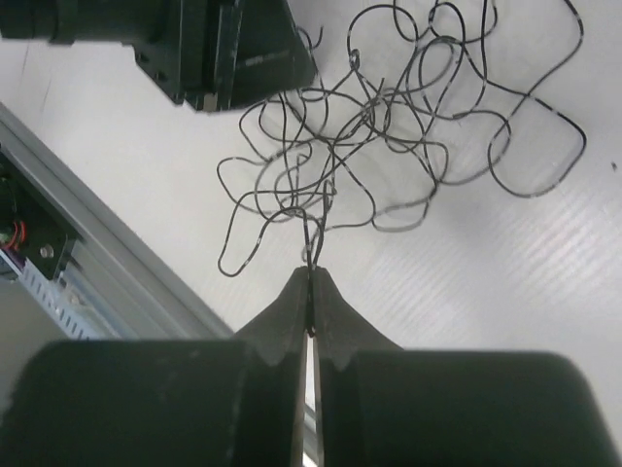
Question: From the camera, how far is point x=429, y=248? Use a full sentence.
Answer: Looking through the camera, point x=429, y=248 is about 24.7 centimeters away.

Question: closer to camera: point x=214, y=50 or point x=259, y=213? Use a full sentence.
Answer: The nearer to the camera, of point x=214, y=50 and point x=259, y=213, is point x=214, y=50.

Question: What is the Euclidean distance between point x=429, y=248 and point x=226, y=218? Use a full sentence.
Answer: The distance from point x=429, y=248 to point x=226, y=218 is 15.7 centimeters.

